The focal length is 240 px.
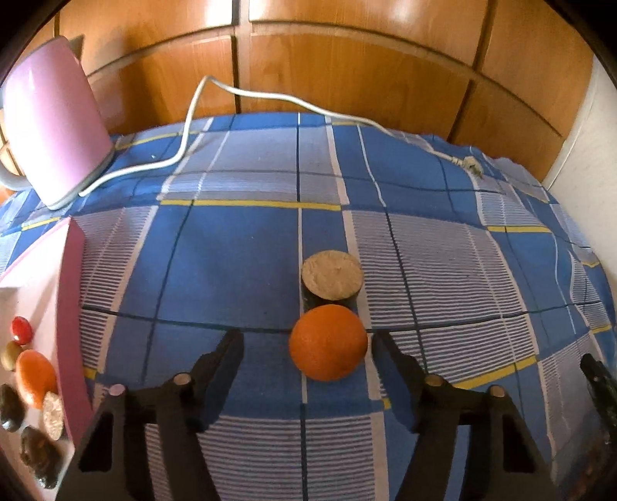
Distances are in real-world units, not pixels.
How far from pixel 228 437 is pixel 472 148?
22.24 inches

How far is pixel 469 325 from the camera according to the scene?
0.145 m

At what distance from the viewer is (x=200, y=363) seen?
7.5 cm

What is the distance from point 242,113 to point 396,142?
25.1cm

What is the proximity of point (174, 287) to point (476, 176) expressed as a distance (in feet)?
1.133

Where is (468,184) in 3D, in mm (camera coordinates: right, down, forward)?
(193, -84, 233)

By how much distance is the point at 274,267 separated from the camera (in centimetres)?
16.2

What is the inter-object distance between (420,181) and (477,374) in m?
0.212

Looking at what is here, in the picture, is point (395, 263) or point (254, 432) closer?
point (254, 432)

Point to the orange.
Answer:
[328,342]

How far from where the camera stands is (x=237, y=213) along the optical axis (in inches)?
7.47

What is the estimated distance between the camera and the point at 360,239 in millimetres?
187

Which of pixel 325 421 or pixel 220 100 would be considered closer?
pixel 325 421

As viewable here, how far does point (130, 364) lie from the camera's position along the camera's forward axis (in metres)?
0.103

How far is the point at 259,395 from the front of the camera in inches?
4.27

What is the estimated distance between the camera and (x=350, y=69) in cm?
28.7

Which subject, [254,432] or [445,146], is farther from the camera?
[445,146]

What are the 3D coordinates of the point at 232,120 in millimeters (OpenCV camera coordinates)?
(-113, -197, 304)
